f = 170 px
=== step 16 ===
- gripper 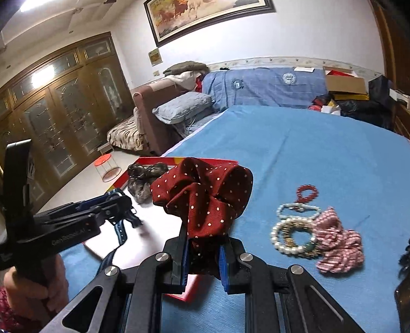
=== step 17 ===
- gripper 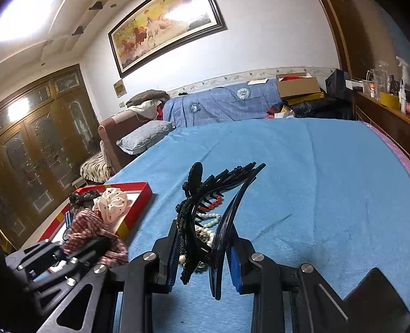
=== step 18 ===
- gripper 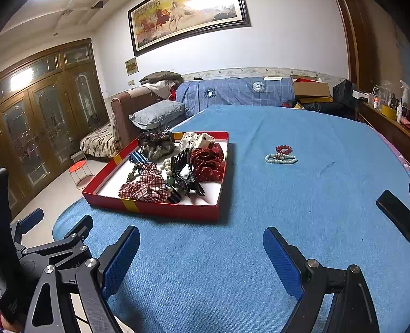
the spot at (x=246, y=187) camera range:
10.9 in
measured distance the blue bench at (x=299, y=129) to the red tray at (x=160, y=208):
19.2 in
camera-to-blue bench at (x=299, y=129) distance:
18.9 in
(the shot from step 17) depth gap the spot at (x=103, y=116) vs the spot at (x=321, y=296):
122.0 in
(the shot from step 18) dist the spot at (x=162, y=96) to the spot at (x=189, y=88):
14.7 in
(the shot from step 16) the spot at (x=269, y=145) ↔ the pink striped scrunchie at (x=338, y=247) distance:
12.0 in
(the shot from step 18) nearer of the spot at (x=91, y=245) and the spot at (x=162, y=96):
the spot at (x=91, y=245)
